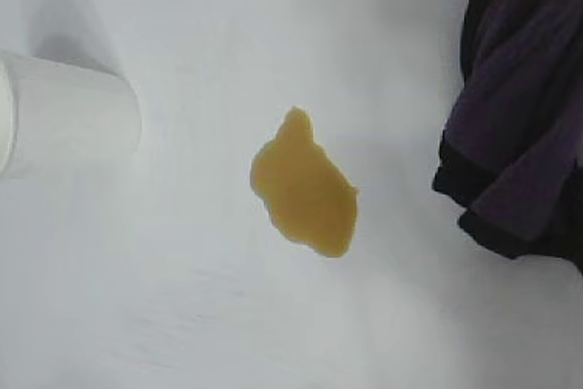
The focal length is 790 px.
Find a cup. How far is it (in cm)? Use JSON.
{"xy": [39, 111], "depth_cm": 38.9}
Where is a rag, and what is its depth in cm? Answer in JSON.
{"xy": [540, 96], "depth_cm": 26.3}
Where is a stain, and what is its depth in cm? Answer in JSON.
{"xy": [304, 187], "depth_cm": 36.8}
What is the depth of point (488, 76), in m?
0.264
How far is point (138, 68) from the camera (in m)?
0.438
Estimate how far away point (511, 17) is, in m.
0.256
